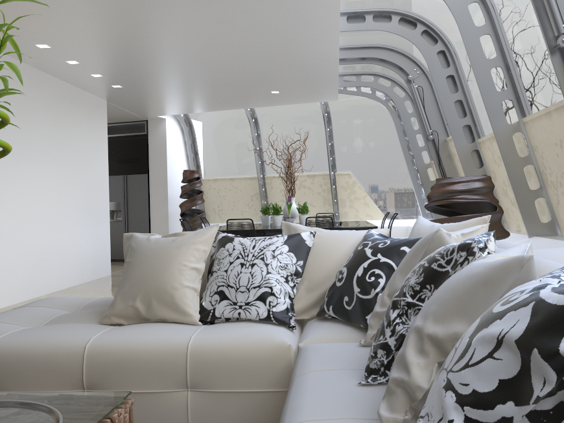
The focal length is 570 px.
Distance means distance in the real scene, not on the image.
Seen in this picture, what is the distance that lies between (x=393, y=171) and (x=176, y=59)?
566cm

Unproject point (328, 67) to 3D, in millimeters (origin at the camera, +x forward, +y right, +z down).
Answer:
(7641, 620, -1932)

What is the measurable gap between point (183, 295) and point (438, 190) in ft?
7.15

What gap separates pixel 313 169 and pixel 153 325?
9303 mm

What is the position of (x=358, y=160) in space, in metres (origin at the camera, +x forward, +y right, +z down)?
(11.55, 1.55, -1.02)

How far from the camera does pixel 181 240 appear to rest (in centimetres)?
301

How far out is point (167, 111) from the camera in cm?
1084

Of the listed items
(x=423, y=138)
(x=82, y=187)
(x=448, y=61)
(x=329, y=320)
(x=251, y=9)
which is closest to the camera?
(x=329, y=320)

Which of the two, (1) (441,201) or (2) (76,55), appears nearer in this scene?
(1) (441,201)

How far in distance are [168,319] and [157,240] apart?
1.48 ft

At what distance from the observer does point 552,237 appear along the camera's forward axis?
4.66 m

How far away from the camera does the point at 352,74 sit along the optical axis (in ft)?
31.3

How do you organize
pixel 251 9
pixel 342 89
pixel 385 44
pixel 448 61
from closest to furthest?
pixel 251 9
pixel 448 61
pixel 385 44
pixel 342 89

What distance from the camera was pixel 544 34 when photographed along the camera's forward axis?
335cm

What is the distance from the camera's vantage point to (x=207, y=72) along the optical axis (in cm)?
779

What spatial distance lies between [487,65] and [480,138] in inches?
63.5

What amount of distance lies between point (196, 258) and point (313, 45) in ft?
14.1

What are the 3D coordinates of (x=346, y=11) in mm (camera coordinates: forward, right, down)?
(6446, 729, -2264)

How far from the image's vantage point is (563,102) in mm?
3901

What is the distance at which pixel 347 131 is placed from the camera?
11438mm

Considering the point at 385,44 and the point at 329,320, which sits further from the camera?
the point at 385,44

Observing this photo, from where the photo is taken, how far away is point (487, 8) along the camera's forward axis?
15.9 ft

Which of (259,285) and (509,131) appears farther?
(509,131)
